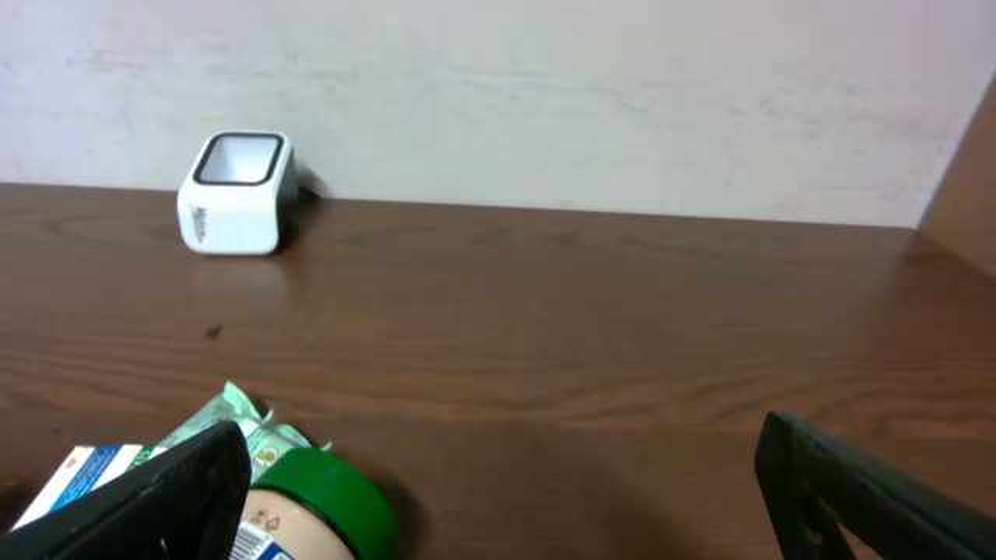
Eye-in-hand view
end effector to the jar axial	67 mm.
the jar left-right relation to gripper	Left.
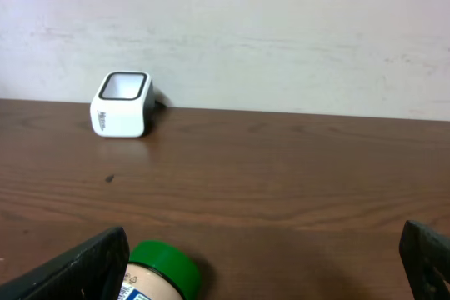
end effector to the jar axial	67 mm.
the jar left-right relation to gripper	Left.
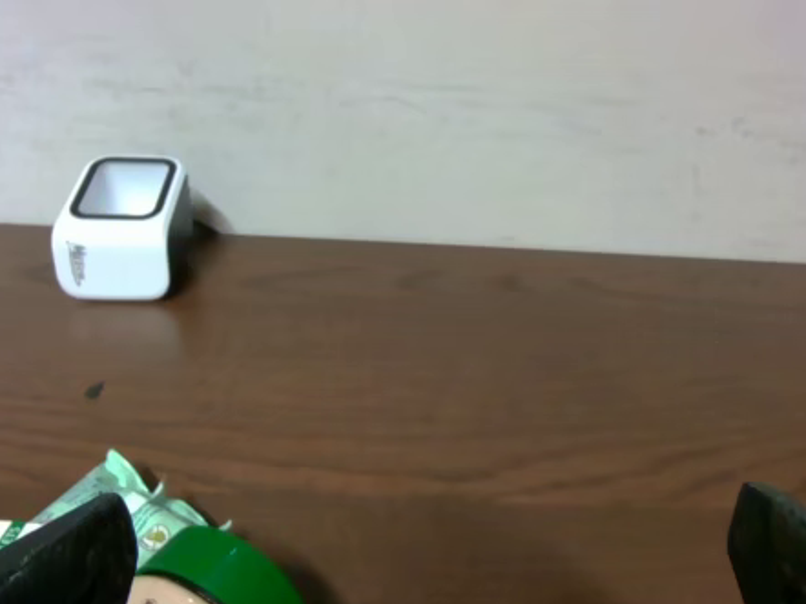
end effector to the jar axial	68 mm.
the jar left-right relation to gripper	Left.
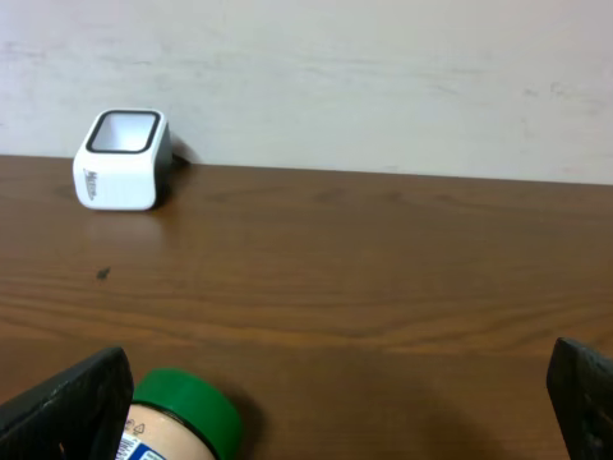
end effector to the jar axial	67 mm.
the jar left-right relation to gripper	Left.
